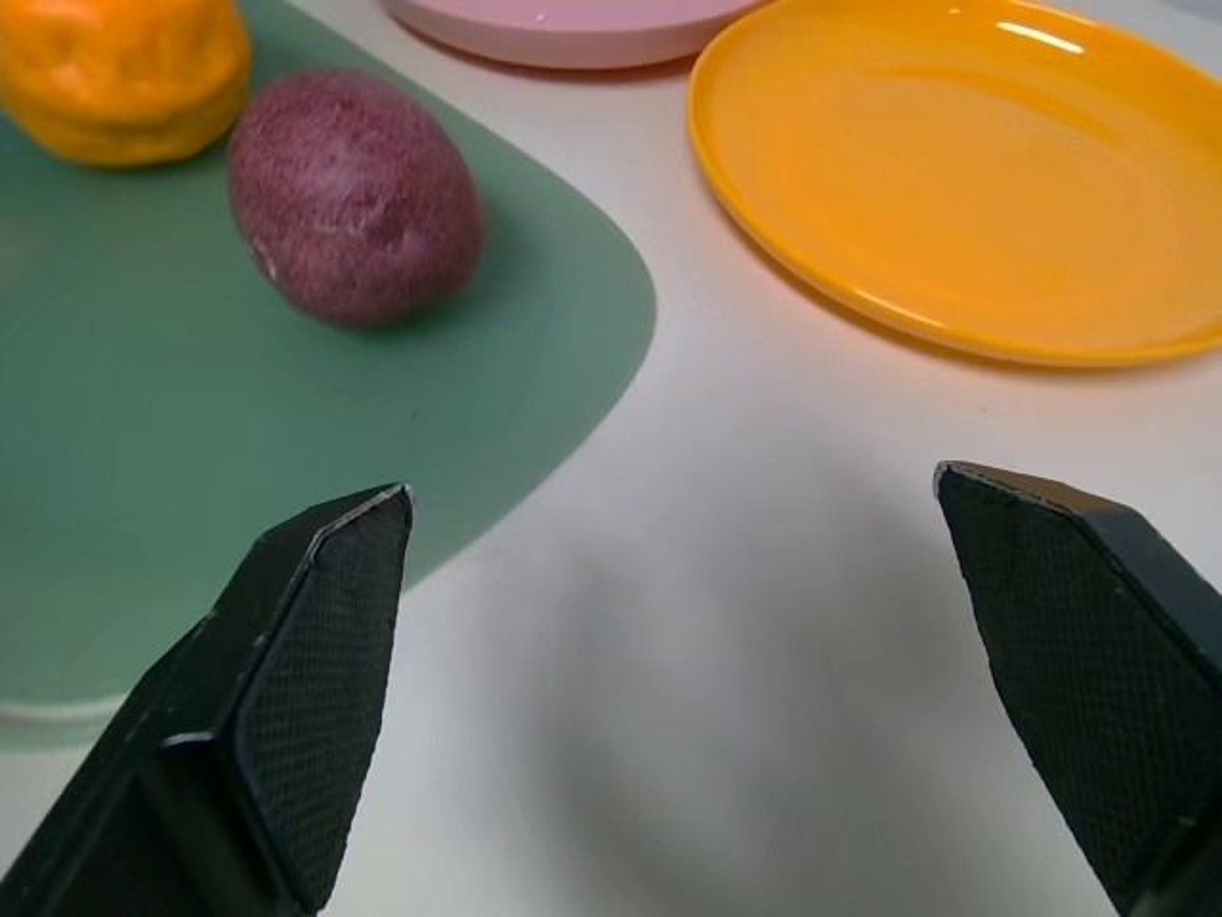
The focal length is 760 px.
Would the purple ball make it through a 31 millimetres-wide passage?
nope
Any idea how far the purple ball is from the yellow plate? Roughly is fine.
204 millimetres
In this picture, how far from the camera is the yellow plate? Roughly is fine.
260 millimetres
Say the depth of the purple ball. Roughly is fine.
165 millimetres
